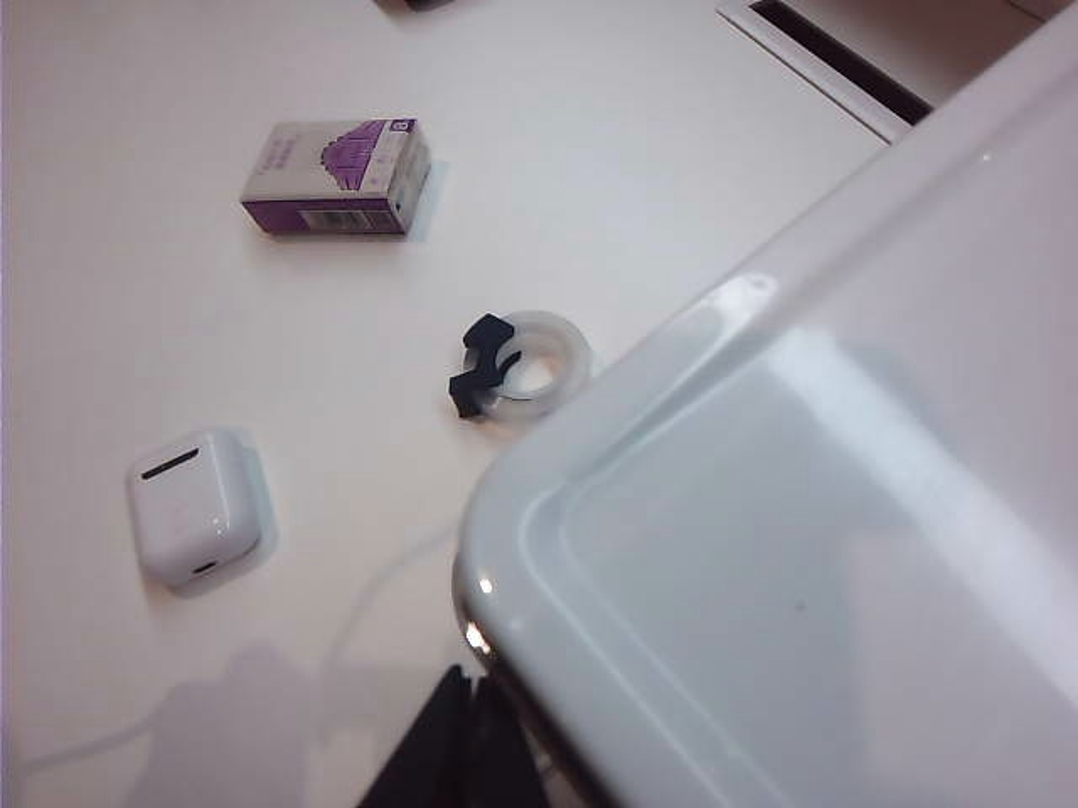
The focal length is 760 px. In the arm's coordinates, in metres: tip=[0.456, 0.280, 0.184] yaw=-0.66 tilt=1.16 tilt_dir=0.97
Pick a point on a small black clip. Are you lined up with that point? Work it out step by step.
Small black clip: pixel (479, 367)
Going straight down, the gripper lands: below the image
Offset right in the image: about -0.037 m
Offset up in the image: about 0.150 m
Image right, in the arm's axes = (cos(yaw), sin(yaw)) = (cos(-0.66), sin(-0.66)) = (0.790, -0.613)
Image up, in the arm's axes = (-sin(yaw), cos(yaw)) = (0.613, 0.790)
Move = offset right * image right + offset up * image up = -0.037 * (0.790, -0.613) + 0.150 * (0.613, 0.790) = (0.063, 0.141) m
Goal = tip + move = (0.456, 0.280) + (0.063, 0.141) = (0.519, 0.421) m
Length of the move = sqrt(0.063^2 + 0.141^2) = 0.154 m
Lined up (within 0.02 m)? 0.154 >= 0.02, so no
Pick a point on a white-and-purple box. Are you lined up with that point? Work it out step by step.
White-and-purple box: pixel (332, 172)
Going straight down, the gripper lands: below the image
Offset right in the image: about -0.112 m
Offset up in the image: about 0.260 m
Image right, in the arm's axes = (cos(yaw), sin(yaw)) = (cos(-0.66), sin(-0.66)) = (0.790, -0.613)
Image up, in the arm's axes = (-sin(yaw), cos(yaw)) = (0.613, 0.790)
Move = offset right * image right + offset up * image up = -0.112 * (0.790, -0.613) + 0.260 * (0.613, 0.790) = (0.071, 0.274) m
Goal = tip + move = (0.456, 0.280) + (0.071, 0.274) = (0.527, 0.554) m
Length of the move = sqrt(0.071^2 + 0.274^2) = 0.283 m
Lined up (within 0.02 m)? 0.283 >= 0.02, so no
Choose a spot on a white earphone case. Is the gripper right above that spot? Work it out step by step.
White earphone case: pixel (194, 507)
Going straight down, the gripper lands: below the image
Offset right in the image: about -0.136 m
Offset up in the image: about 0.097 m
Image right, in the arm's axes = (cos(yaw), sin(yaw)) = (cos(-0.66), sin(-0.66)) = (0.790, -0.613)
Image up, in the arm's axes = (-sin(yaw), cos(yaw)) = (0.613, 0.790)
Move = offset right * image right + offset up * image up = -0.136 * (0.790, -0.613) + 0.097 * (0.613, 0.790) = (-0.048, 0.160) m
Goal = tip + move = (0.456, 0.280) + (-0.048, 0.160) = (0.408, 0.440) m
Length of the move = sqrt((-0.048)^2 + 0.160^2) = 0.167 m
Lined up (within 0.02 m)? 0.167 >= 0.02, so no
